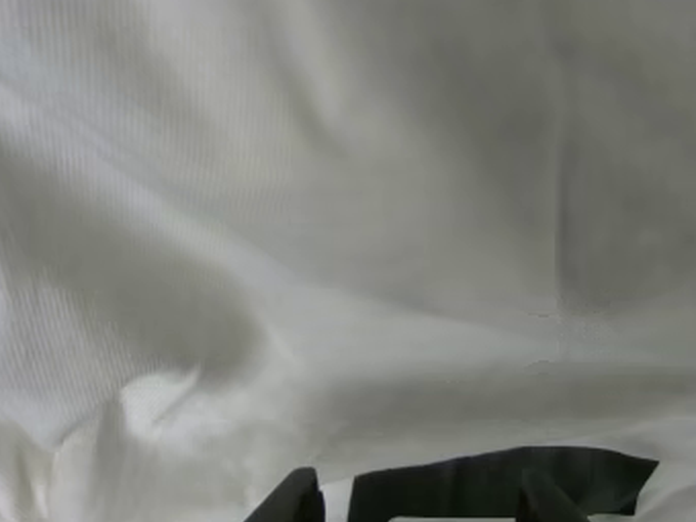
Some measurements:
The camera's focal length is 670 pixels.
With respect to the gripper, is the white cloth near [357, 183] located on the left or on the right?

left

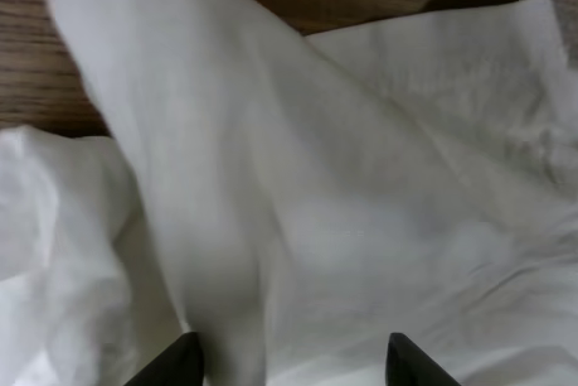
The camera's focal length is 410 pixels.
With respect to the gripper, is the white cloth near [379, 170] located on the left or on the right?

right

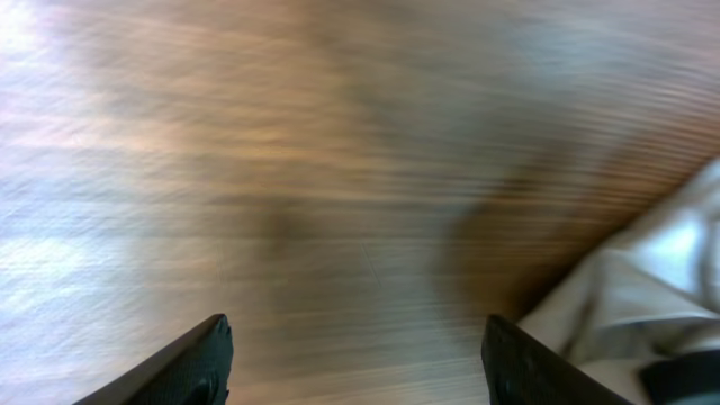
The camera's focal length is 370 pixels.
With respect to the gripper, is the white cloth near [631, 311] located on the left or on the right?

right

